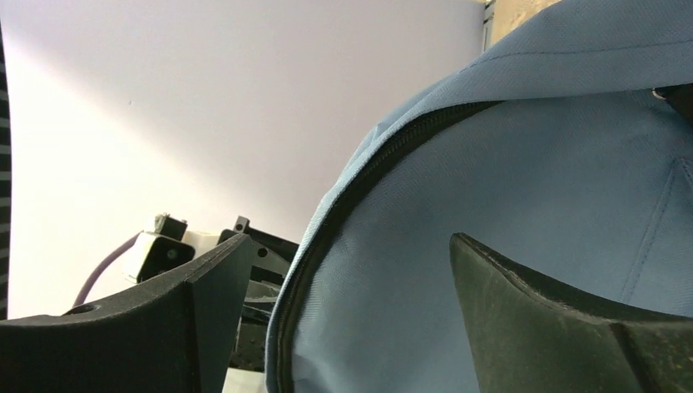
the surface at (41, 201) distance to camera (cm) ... 70.9
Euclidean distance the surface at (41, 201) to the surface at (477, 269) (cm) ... 87.1
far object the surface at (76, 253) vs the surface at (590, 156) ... surface at (76, 253)
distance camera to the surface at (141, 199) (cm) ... 73.0
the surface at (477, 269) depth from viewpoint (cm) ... 11.5
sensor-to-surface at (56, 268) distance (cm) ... 72.3
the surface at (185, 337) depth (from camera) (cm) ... 9.1
